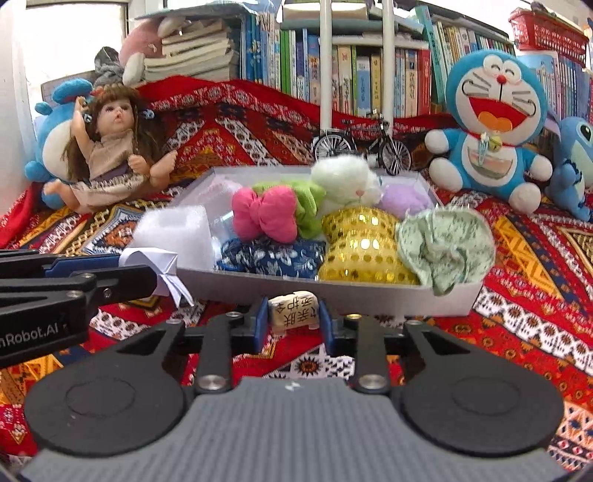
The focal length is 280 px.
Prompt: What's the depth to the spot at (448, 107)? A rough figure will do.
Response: Roughly 35 cm from the viewpoint.

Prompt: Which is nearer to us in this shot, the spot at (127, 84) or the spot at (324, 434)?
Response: The spot at (324, 434) is in front.

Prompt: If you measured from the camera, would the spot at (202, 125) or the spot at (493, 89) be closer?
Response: It looks like the spot at (493, 89) is nearer.

